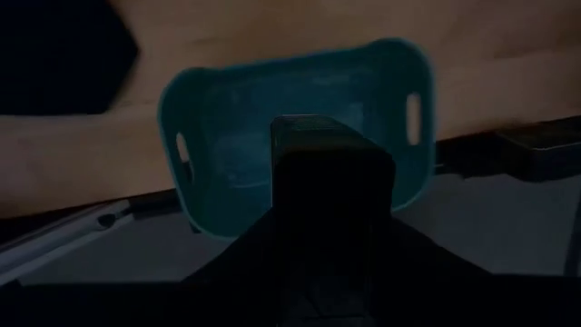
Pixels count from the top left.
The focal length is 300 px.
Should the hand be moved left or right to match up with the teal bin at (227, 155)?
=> left
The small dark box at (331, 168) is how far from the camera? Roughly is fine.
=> 3 inches
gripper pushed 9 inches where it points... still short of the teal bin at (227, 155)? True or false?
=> false
